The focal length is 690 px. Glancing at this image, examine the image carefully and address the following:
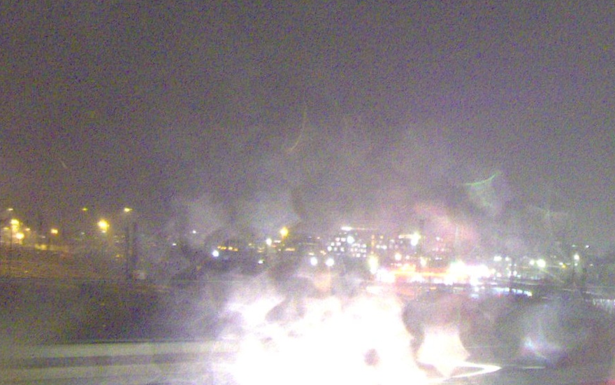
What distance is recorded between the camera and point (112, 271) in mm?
9517

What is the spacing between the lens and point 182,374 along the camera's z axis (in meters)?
7.97

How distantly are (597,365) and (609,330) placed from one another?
2.58ft

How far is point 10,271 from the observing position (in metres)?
9.11

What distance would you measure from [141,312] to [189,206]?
59.8 ft

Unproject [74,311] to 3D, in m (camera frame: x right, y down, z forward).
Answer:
(-3.02, 1.51, 9.32)

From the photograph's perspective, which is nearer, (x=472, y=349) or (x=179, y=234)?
(x=472, y=349)

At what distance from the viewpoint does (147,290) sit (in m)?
9.64

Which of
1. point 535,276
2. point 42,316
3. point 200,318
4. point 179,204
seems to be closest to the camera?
point 42,316

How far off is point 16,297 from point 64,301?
1.84 feet

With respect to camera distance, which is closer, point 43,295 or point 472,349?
point 472,349

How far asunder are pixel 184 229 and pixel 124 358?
69.7 feet

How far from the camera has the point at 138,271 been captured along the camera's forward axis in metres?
9.66

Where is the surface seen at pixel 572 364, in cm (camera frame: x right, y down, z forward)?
(183, 113, 450)

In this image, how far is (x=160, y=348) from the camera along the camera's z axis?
22.5ft

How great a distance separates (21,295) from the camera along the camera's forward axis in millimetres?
9172

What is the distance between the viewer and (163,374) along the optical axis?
7898 millimetres

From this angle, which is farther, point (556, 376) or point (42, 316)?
point (42, 316)

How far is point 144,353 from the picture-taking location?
679cm

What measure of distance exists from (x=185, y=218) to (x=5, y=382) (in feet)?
67.5

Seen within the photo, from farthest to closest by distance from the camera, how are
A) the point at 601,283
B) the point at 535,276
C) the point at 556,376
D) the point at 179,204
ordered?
the point at 179,204, the point at 601,283, the point at 535,276, the point at 556,376

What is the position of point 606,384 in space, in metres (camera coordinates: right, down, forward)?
(2.09, 1.28, 4.51)

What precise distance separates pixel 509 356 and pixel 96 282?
6323 millimetres
